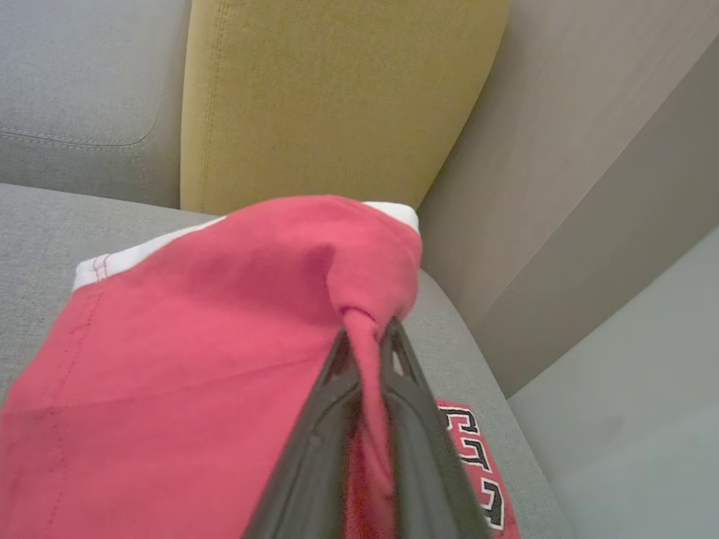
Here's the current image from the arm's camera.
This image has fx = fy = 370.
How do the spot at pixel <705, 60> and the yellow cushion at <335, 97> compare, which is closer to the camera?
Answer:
spot at pixel <705, 60>
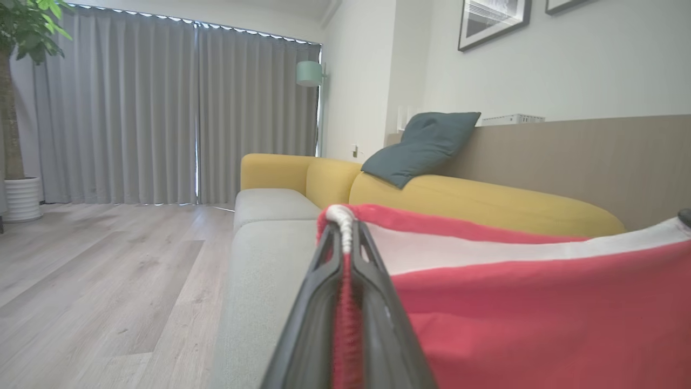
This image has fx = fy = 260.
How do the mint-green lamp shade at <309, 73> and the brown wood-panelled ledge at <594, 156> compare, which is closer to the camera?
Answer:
brown wood-panelled ledge
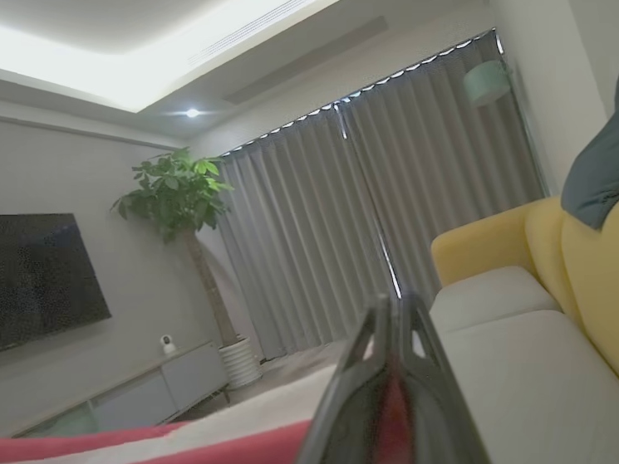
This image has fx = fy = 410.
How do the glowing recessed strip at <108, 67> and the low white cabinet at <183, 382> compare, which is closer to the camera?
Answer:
low white cabinet
